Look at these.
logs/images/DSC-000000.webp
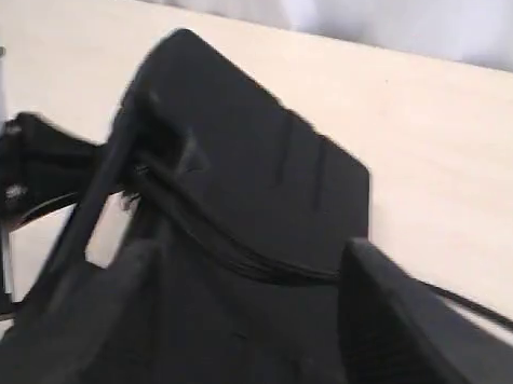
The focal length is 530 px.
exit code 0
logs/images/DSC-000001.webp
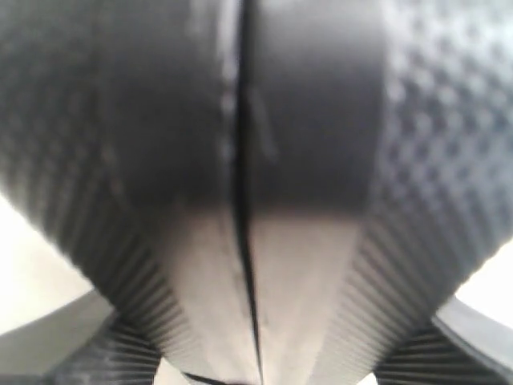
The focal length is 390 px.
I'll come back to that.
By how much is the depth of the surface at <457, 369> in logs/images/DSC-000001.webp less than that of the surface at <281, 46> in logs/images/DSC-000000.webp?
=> 0.583 meters
